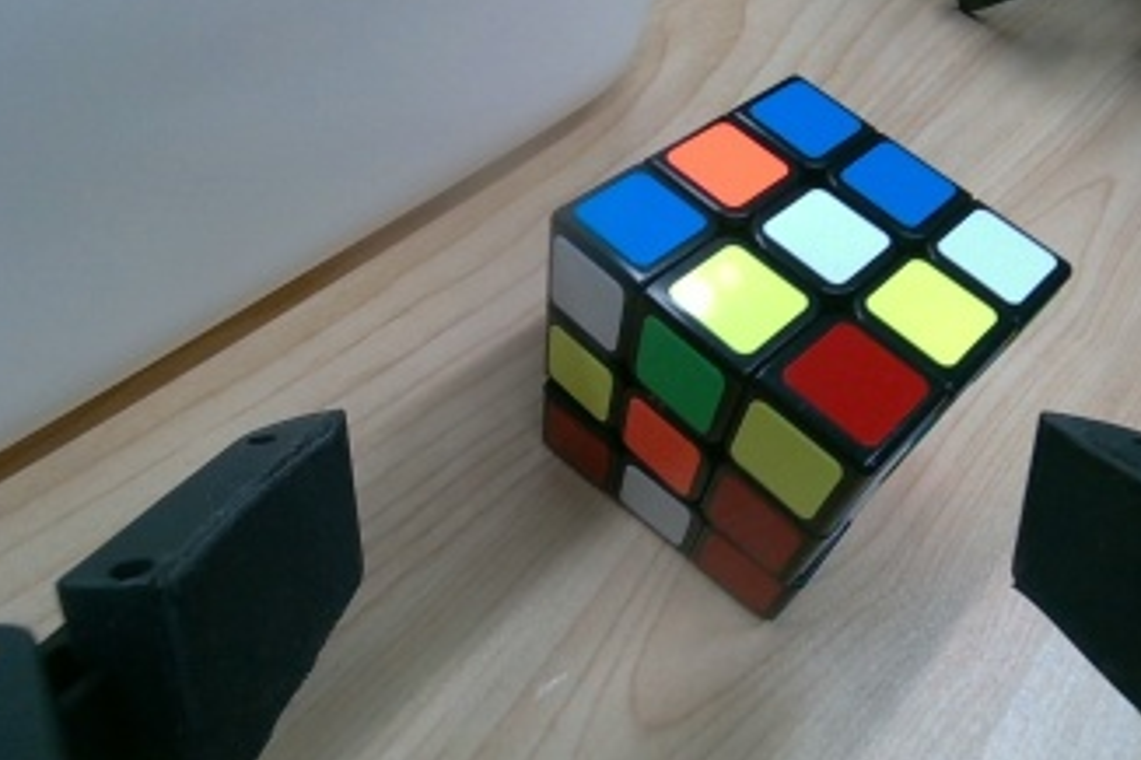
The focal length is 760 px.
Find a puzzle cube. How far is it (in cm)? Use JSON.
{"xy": [792, 288], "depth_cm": 10.2}
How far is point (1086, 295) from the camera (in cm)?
18.9
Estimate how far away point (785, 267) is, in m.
0.104
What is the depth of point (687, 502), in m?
0.124
